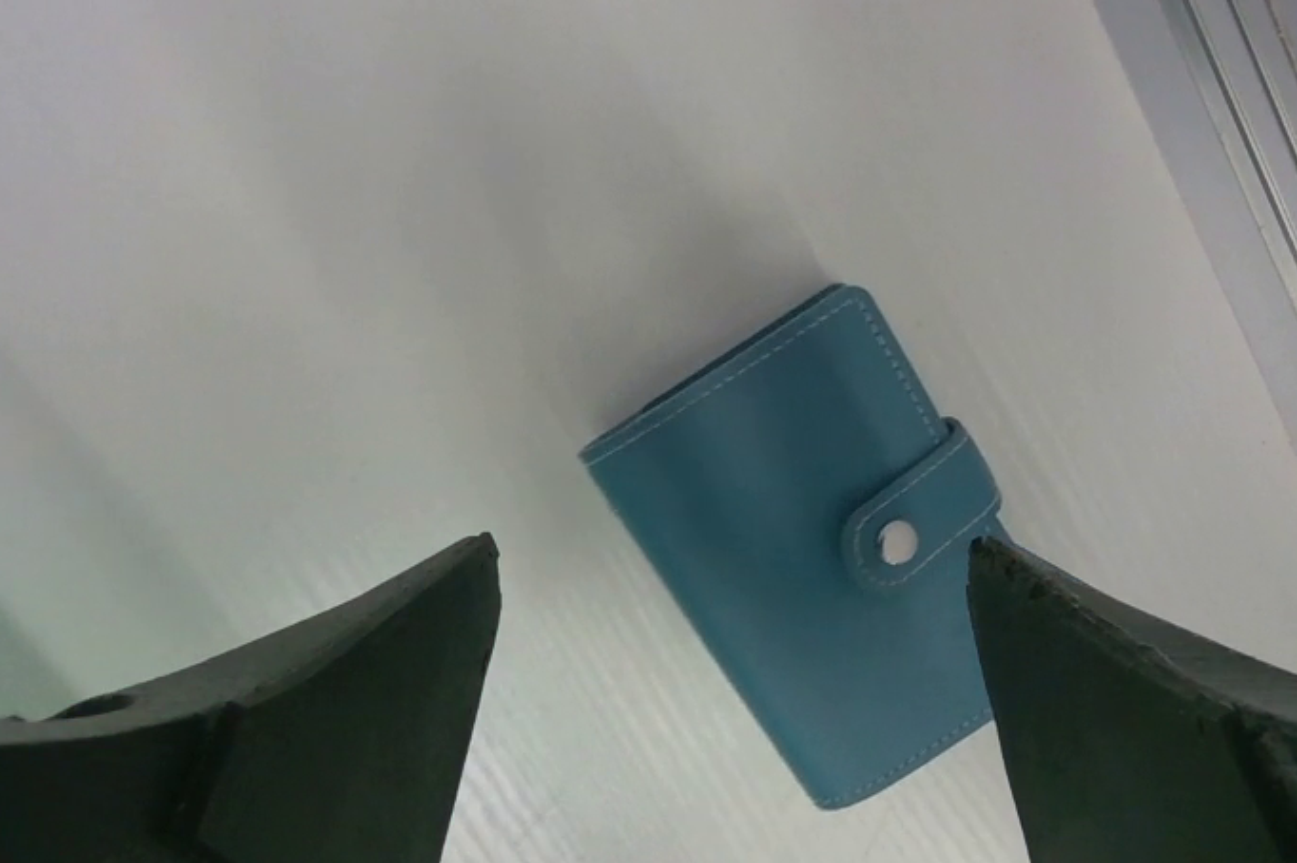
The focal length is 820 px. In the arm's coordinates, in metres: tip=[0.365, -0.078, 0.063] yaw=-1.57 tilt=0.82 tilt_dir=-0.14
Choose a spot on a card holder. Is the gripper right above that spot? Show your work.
Card holder: at (801, 495)
Spot straight below the gripper: (711, 525)
Error right in the picture ≈ 0.020 m
Error up in the picture ≈ 0.006 m
Picture right, in the arm's axes = (cos(yaw), sin(yaw)) = (cos(-1.57), sin(-1.57)) = (0.001, -1.000)
Picture up, in the arm's axes = (-sin(yaw), cos(yaw)) = (1.000, 0.001)
Move = error right * picture right + error up * picture up = 0.020 * (0.001, -1.000) + 0.006 * (1.000, 0.001) = (0.006, -0.020) m
Goal = tip + move = (0.365, -0.078) + (0.006, -0.020) = (0.371, -0.098) m
Distance to move = sqrt(0.006^2 + (-0.020)^2) = 0.021 m
Lined up (within 0.02 m)? 0.021 >= 0.02, so no
